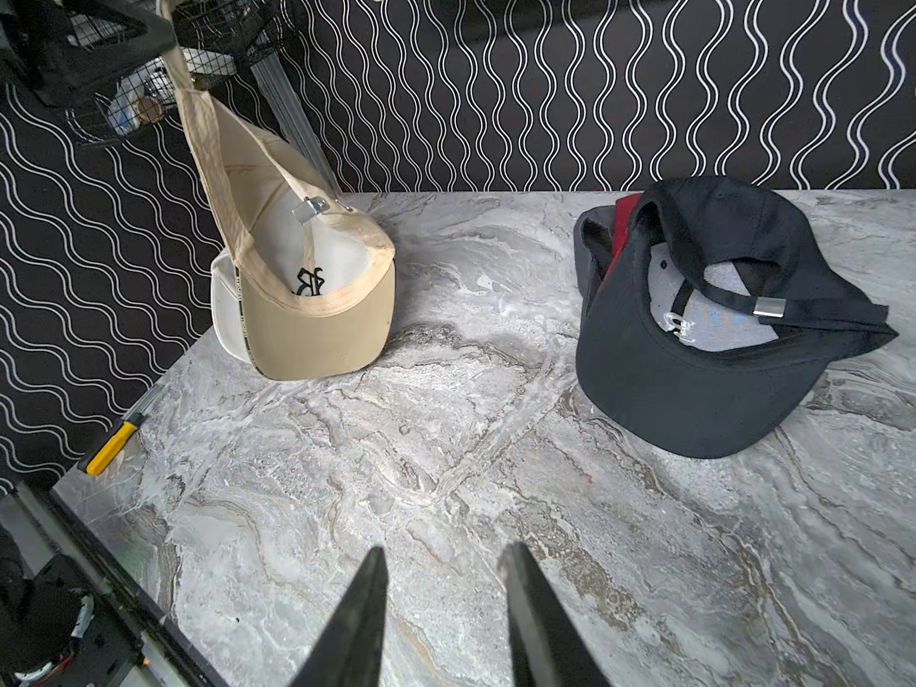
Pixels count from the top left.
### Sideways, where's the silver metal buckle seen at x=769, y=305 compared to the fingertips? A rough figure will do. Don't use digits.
Twenty-eight centimetres right

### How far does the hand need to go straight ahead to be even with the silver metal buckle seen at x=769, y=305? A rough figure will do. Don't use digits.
Twenty-six centimetres

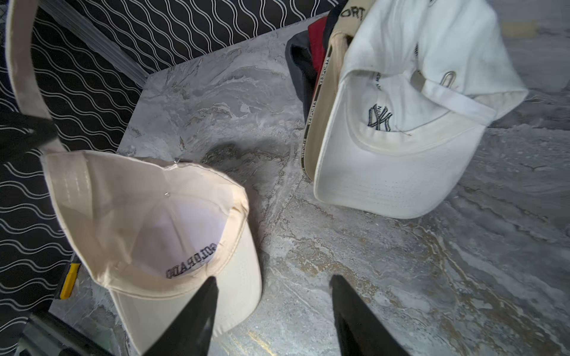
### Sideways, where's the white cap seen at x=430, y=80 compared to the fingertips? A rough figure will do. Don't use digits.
Eighteen centimetres right

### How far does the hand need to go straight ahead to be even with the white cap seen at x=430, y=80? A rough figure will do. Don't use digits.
Twenty centimetres

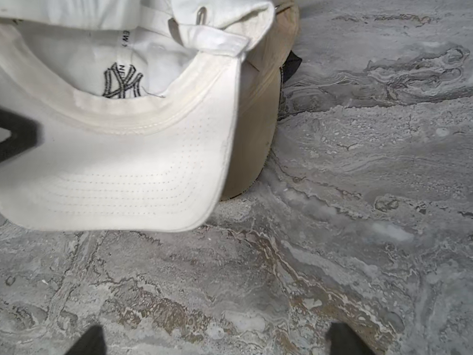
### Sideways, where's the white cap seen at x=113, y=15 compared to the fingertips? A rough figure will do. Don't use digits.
Nine centimetres left

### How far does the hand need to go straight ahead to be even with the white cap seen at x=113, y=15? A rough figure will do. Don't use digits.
Twenty-one centimetres

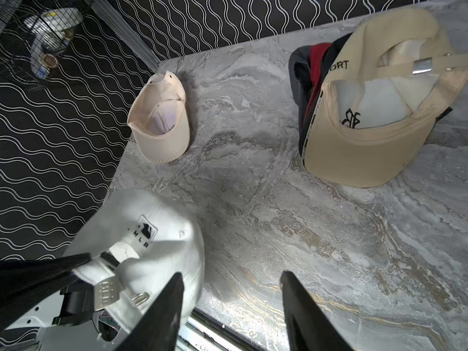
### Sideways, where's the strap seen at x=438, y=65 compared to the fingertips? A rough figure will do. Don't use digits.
Thirty centimetres right

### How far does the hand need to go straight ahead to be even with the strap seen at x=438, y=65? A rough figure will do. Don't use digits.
Twenty-six centimetres

